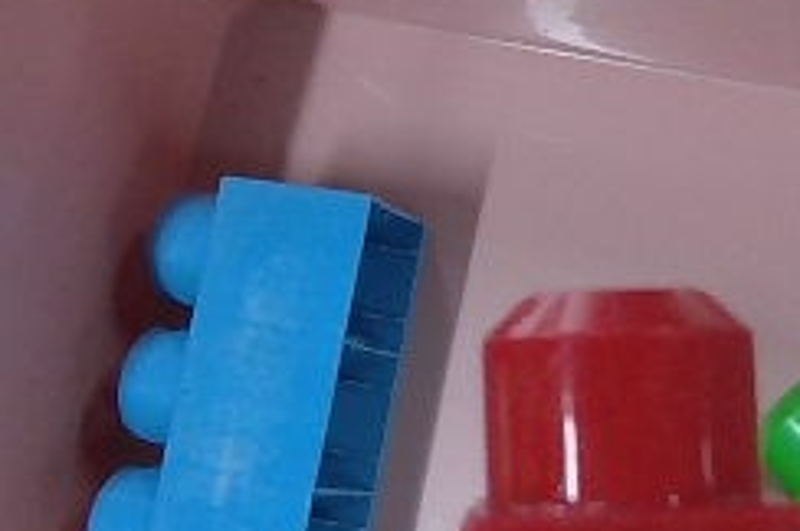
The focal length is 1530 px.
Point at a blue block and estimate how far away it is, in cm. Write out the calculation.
Position in the image: (263, 398)
Edge pixels: (123, 376), (383, 430)
Size in the image = sqrt((383 - 123)^2 + (430 - 376)^2) = 266 px
Physical size ≈ 6.0 cm
Depth = focal length * physical size / size in the image = 1530 * 6.0 / 266 = 34.5 cm
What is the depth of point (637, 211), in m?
0.344
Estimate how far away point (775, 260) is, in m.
0.333
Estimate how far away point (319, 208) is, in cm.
33.3
